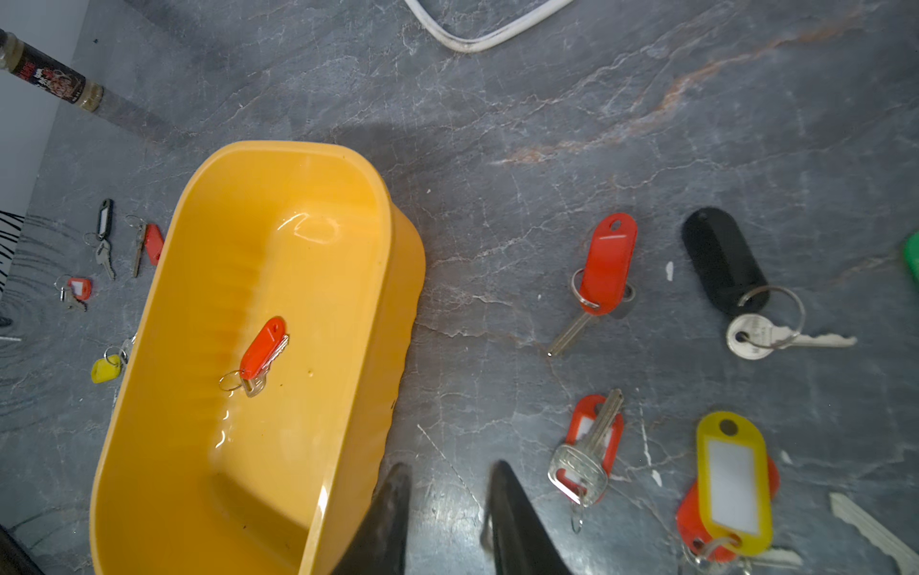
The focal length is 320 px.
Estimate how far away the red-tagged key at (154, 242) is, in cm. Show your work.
Physical span ≈ 4.2 cm
Edge pixels: (154, 224), (154, 265)
Span in the image = 265 - 224 = 41 px
Depth = focal length * physical span / span in the image = 320 * 4.2 / 41 = 32.8 cm
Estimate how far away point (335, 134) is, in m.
0.26
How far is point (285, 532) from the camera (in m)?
0.21
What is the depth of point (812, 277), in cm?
13.7
